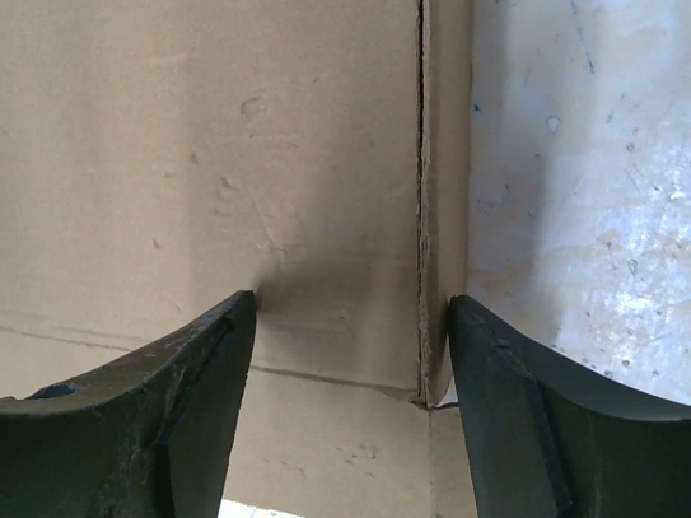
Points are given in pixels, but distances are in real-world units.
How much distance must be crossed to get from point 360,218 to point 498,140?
0.222ft

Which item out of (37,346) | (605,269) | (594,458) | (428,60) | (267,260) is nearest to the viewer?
(594,458)

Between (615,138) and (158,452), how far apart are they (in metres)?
0.160

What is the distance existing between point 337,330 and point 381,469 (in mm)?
45

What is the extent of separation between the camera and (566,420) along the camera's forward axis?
7.0 centimetres

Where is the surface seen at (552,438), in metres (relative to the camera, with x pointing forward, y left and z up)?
(0.075, -0.031, -0.027)

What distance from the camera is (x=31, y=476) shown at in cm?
5.2

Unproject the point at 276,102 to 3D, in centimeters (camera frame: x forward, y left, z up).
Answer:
(14.1, 2.0, 4.5)

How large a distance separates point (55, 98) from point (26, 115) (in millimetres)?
16

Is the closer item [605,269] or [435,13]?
[435,13]

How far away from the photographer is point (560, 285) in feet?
0.588

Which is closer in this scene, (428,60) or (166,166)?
(428,60)

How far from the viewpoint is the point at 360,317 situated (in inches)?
5.70

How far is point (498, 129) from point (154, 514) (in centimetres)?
15.2

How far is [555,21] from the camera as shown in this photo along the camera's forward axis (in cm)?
15.7

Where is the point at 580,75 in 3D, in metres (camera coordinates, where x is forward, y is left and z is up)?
(0.159, -0.077, 0.060)

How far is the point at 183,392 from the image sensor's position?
89 mm

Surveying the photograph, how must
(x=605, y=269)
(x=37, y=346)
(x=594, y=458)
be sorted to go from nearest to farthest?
(x=594, y=458) < (x=605, y=269) < (x=37, y=346)

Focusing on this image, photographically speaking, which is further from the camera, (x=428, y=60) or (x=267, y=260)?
(x=267, y=260)

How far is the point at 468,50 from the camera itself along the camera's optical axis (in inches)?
6.43

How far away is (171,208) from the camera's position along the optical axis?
0.531ft

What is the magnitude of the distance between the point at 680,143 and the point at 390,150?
98 mm

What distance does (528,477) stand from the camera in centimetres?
8.5
